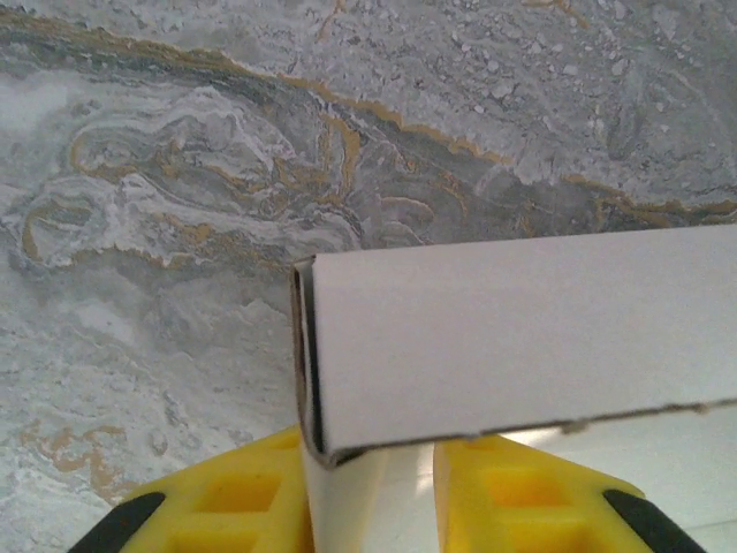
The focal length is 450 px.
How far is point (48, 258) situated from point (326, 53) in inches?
3.79

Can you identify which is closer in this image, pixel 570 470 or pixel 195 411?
pixel 570 470

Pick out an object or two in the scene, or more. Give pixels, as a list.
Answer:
- paper box (518, 334)

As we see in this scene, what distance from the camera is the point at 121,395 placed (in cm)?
12.9

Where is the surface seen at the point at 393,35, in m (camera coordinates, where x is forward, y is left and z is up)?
(0.130, -0.006, 0.070)

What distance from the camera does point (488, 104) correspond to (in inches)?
5.29

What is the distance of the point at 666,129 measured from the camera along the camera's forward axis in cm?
14.2

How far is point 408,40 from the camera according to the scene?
13.0cm

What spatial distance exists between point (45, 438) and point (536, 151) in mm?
166

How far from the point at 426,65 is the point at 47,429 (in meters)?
0.151

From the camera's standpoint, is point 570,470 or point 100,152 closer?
point 570,470

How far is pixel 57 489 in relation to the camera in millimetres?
128

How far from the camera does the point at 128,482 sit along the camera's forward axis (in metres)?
0.131

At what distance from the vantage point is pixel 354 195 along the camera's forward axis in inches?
5.19

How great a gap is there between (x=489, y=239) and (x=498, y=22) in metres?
0.064

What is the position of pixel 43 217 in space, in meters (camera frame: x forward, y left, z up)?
(0.123, 0.091, 0.016)

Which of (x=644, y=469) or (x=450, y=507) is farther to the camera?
(x=644, y=469)

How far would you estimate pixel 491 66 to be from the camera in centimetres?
13.4
